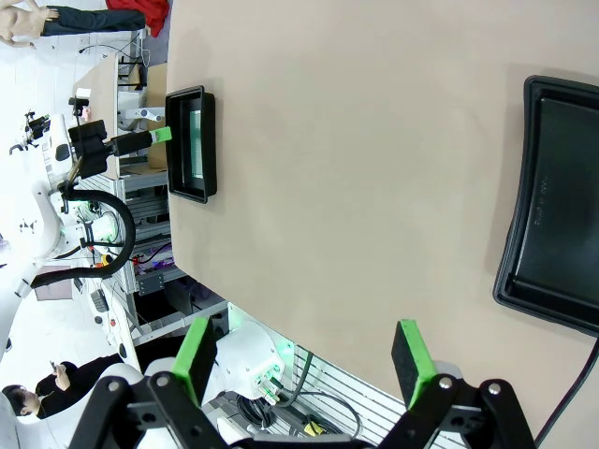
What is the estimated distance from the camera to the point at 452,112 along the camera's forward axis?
0.271 meters

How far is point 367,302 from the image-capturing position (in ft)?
1.263

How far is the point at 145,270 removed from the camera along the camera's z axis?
1.801 m

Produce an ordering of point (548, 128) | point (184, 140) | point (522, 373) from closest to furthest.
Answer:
1. point (548, 128)
2. point (522, 373)
3. point (184, 140)

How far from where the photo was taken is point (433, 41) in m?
0.262

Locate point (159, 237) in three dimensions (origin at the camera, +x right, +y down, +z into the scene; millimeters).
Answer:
(-762, 19, 1712)

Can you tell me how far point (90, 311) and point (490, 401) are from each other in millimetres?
3271

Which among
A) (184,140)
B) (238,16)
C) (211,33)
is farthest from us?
(184,140)

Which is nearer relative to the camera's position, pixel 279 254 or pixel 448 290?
pixel 448 290

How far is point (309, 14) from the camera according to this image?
0.345 metres

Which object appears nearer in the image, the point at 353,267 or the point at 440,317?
the point at 440,317

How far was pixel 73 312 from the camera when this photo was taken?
2463mm

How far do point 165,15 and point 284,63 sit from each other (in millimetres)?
2643

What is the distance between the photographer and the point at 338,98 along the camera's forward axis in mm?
351

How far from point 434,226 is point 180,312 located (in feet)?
8.222

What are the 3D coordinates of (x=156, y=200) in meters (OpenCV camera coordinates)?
(-0.991, -0.229, 2.169)

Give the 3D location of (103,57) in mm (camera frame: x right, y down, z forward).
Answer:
(-1818, -1634, 2415)

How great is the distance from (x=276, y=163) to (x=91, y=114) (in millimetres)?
1668

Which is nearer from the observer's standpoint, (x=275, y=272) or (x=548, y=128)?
(x=548, y=128)

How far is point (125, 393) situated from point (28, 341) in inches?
127.46

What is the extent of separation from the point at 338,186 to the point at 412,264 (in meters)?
0.121

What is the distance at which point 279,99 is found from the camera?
16.14 inches

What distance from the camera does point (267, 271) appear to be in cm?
49.7
